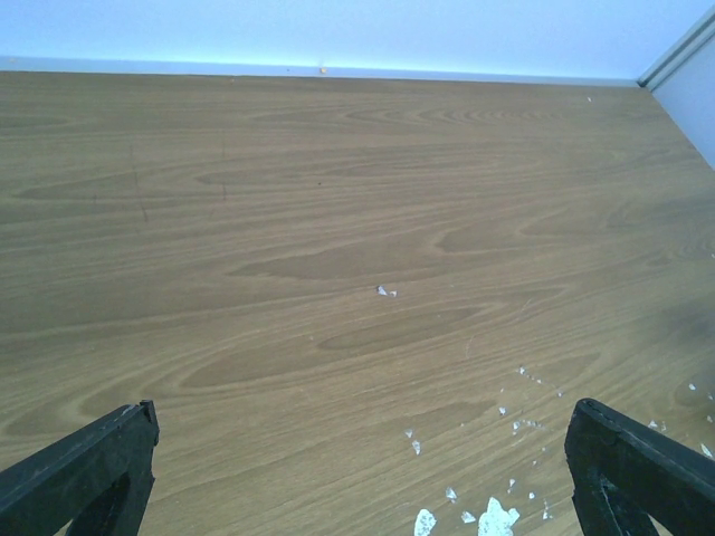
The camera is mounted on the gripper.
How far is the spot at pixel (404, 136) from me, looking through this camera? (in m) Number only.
0.474
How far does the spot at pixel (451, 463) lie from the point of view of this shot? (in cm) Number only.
31.9
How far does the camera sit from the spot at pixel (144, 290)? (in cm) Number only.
30.7
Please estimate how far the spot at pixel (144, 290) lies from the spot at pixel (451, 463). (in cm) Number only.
25.3
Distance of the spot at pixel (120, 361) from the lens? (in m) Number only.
0.281
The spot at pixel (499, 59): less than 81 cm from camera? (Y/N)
Y.
